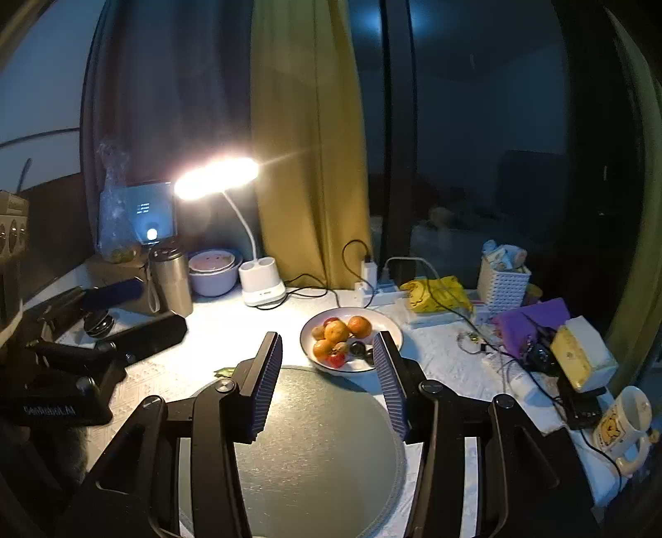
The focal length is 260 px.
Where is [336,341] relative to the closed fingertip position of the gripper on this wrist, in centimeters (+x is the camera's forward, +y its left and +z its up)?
(28.9, -1.4, -8.2)

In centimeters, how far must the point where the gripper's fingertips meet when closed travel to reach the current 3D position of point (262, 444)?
24.1

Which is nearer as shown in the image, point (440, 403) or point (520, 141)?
point (440, 403)

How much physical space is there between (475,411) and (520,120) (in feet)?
2.639

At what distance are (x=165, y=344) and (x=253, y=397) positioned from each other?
0.225ft

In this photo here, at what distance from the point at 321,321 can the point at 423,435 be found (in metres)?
0.425

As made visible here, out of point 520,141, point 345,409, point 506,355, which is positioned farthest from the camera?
point 520,141

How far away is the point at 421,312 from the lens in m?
0.490

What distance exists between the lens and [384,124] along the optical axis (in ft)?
1.689

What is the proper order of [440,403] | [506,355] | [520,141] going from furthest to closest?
[520,141], [506,355], [440,403]

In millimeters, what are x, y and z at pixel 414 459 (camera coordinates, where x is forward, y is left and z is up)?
(236, -106, -231)

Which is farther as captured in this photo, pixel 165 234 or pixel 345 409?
pixel 165 234

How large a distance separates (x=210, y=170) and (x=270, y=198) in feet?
0.591

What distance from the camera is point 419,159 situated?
1.777 feet

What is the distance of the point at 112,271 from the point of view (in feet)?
1.424

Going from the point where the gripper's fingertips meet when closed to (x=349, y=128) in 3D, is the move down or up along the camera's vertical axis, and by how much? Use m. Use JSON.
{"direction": "up", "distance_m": 0.309}

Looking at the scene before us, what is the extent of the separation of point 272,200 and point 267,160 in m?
0.091

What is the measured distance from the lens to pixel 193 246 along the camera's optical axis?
638mm

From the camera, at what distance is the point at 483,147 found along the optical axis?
1.705ft

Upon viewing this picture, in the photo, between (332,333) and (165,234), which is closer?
(332,333)

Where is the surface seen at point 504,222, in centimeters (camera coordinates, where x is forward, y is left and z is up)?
(61.2, -52.0, 14.4)

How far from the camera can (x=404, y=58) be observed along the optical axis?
1.398ft

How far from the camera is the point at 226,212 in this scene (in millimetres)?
622

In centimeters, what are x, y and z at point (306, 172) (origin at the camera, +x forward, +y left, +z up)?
(48.8, 4.4, 19.8)

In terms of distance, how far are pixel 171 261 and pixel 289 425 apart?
0.371m

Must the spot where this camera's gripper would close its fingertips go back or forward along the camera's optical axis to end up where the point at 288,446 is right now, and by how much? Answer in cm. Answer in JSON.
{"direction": "forward", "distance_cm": 13.2}

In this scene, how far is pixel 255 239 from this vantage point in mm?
594
